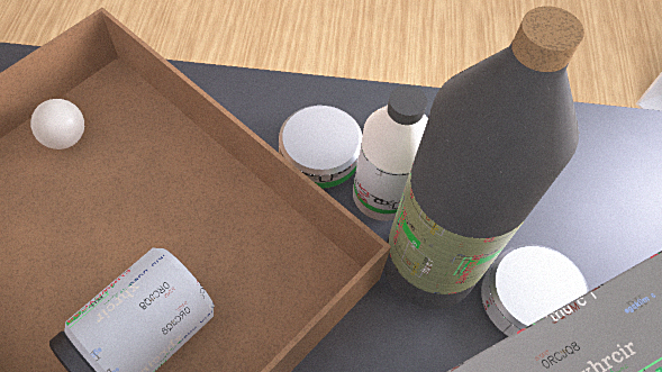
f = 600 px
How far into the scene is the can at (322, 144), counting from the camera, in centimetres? 59.7 centimetres
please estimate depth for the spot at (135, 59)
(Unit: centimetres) 64.1 centimetres
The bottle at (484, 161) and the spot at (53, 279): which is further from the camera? the spot at (53, 279)
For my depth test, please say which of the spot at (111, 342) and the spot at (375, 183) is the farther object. the spot at (375, 183)
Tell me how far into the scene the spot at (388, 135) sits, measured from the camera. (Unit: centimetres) 49.6 centimetres
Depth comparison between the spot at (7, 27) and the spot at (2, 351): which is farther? the spot at (7, 27)
